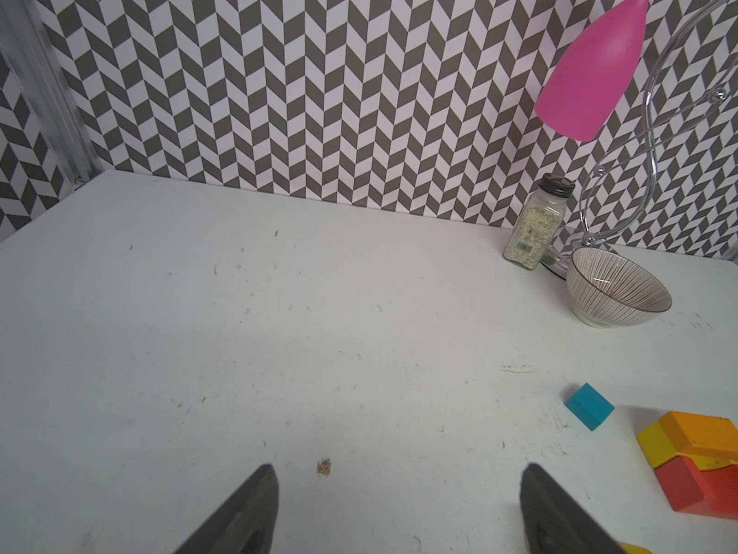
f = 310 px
How far should the hand move laterally to line up with the teal cube at pixel (588, 405)?
Right: 17.9 centimetres

How far away is the striped bowl at pixel (597, 266) from the hand's fingertips?
43.0 centimetres

Give me the depth of the teal cube at pixel (588, 405).
28.5 centimetres

